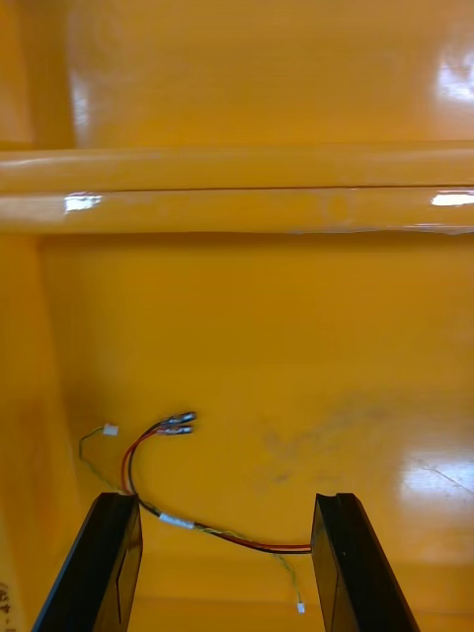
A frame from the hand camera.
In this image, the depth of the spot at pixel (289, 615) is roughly 10.9 inches.
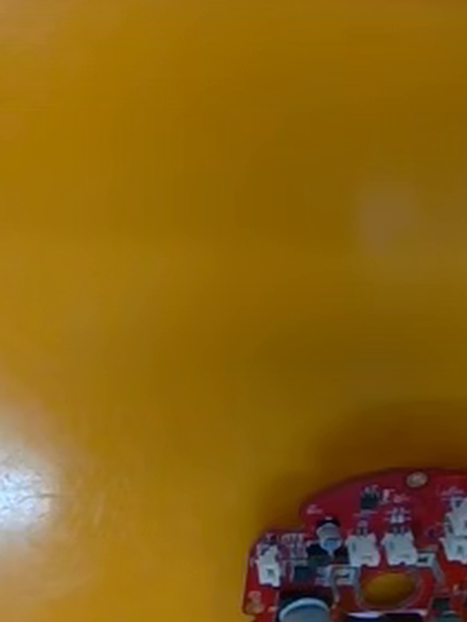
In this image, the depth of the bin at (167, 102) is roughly 8.4 inches.
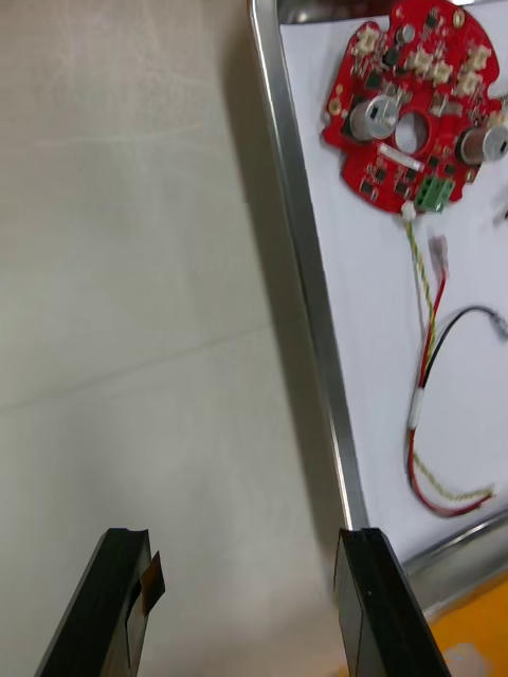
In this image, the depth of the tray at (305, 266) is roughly 7.5 inches.
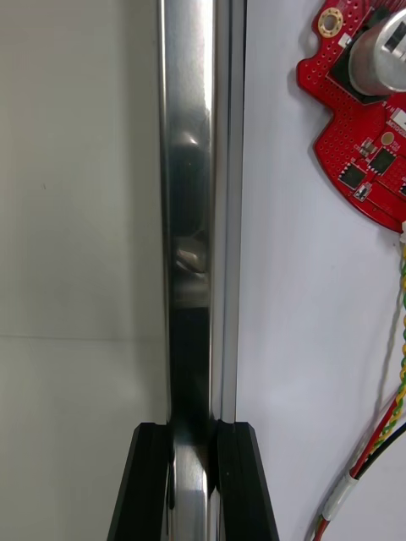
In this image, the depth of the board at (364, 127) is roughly 3.6 inches.
